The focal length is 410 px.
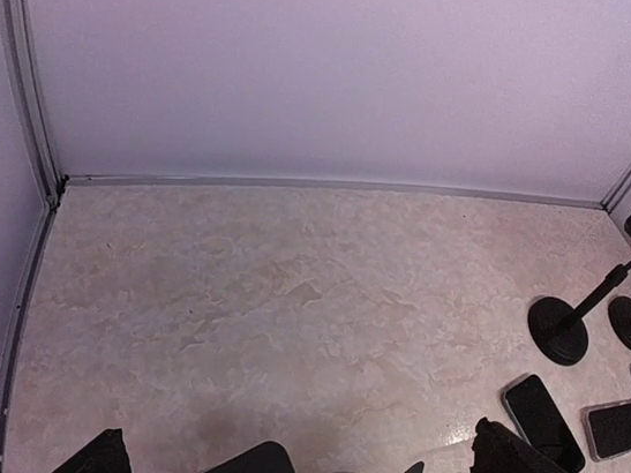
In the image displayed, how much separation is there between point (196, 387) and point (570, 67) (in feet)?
2.357

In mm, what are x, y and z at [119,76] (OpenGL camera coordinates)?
(-250, 209, -457)

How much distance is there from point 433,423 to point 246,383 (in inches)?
8.12

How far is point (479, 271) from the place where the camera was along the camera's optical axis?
0.571m

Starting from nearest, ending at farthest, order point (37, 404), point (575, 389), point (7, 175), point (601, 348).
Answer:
1. point (37, 404)
2. point (7, 175)
3. point (575, 389)
4. point (601, 348)

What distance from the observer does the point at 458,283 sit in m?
0.548

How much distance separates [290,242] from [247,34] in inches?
10.76

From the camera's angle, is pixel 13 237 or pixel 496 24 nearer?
pixel 13 237

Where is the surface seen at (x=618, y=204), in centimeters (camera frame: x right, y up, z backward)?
(76.4, 8.7, -82.9)

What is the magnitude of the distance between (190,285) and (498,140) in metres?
0.556

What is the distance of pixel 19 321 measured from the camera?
16.11 inches

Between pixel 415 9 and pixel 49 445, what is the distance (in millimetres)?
645

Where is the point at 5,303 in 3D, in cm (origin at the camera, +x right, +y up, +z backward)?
(-38.3, -8.0, -39.7)

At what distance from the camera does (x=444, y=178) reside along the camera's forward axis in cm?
70.7

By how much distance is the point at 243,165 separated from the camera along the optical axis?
61.3cm

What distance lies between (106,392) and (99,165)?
0.357 metres

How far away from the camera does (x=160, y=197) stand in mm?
541

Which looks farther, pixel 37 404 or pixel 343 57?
pixel 343 57

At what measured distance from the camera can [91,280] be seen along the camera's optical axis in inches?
16.86

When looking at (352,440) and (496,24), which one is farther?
(496,24)

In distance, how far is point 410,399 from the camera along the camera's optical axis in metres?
0.414

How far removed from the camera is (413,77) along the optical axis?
0.540 metres

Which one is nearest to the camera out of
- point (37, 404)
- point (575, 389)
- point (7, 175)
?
point (37, 404)
